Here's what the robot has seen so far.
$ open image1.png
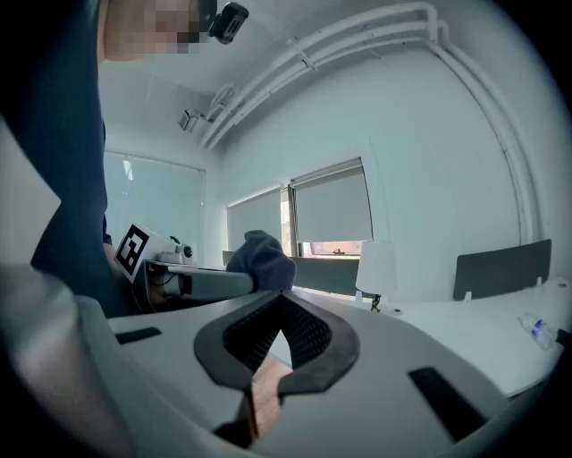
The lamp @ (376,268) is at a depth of 42 cm.
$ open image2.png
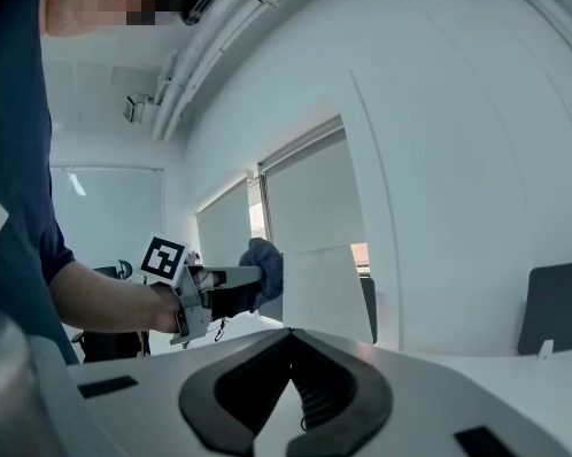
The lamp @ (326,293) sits 23 cm from the camera.
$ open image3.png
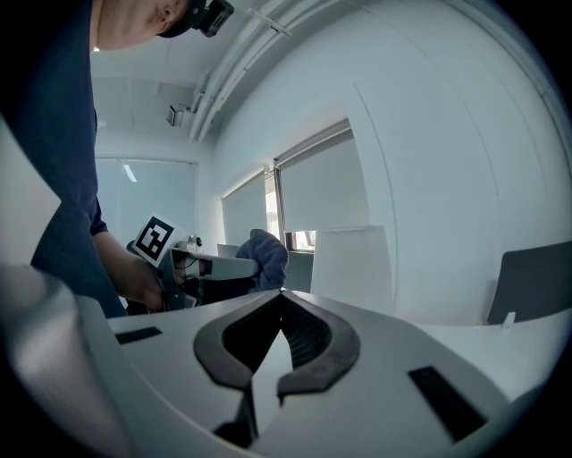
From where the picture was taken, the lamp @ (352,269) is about 18 cm away.
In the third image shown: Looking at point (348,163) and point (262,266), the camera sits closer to point (262,266).
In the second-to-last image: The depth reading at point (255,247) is 31 cm.
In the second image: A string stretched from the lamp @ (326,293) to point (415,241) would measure 42 cm.
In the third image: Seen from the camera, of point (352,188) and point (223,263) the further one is point (352,188).
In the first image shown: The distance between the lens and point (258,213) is 170 cm.
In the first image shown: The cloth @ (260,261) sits 14 cm from the camera.
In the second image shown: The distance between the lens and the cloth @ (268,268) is 29 cm.
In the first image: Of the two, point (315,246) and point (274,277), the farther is point (315,246).
